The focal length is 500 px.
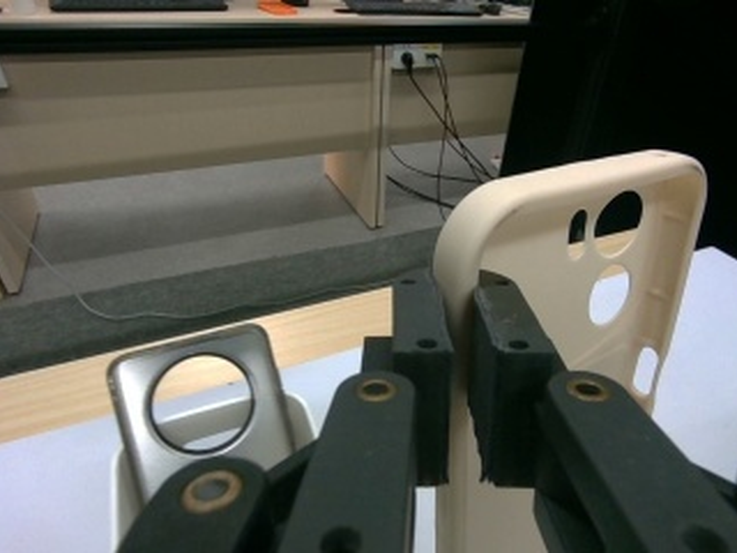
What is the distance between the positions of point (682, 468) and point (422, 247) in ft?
5.926

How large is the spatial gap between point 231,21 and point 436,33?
55.1 cm

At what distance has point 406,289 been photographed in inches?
4.23

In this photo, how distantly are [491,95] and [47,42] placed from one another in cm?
132.6

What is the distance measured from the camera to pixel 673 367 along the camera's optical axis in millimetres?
432

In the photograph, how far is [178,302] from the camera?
1584 mm

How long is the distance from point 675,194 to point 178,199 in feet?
7.158

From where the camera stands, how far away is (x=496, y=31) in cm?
143.5

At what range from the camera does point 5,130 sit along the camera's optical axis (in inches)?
53.89

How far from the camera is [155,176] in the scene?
2317mm

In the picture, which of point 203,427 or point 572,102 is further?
point 572,102

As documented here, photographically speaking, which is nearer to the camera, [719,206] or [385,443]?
[385,443]

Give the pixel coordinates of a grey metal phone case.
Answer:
(203, 399)

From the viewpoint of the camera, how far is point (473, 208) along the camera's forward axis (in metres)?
0.112

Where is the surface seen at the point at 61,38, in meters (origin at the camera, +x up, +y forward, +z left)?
(0.565, 1.240, 0.724)

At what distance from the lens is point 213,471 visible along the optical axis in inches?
2.37

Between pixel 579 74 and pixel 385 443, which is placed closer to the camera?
pixel 385 443

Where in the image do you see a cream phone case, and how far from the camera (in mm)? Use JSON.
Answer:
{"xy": [565, 286], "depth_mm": 169}

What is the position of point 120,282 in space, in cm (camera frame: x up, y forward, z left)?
(-1.9, 166.3, 78.6)
